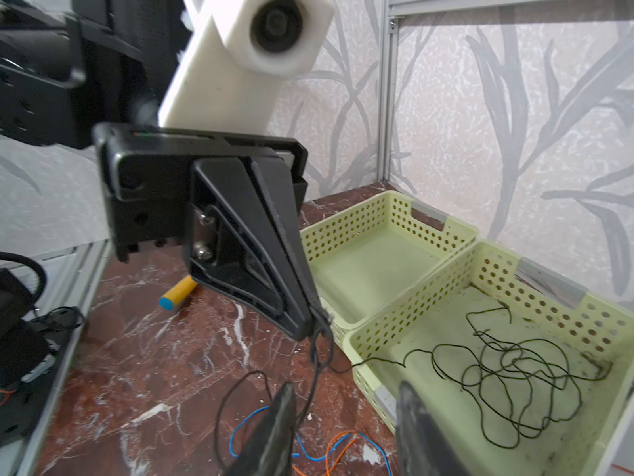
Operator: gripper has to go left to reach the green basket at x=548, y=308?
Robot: No.
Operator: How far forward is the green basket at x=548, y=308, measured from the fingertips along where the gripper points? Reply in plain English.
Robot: Depth-wise, along the approach, the green basket at x=548, y=308 lies in front of the fingers by 9.4 in.
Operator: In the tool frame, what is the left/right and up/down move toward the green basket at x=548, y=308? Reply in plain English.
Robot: To center the green basket at x=548, y=308 on the tool axis, the gripper moves 11.4 in right and 6.4 in down.
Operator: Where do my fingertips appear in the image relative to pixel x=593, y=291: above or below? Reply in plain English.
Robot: In the image, the fingertips are below pixel x=593, y=291.
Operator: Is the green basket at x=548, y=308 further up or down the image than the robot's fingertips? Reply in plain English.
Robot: The green basket at x=548, y=308 is further up in the image.
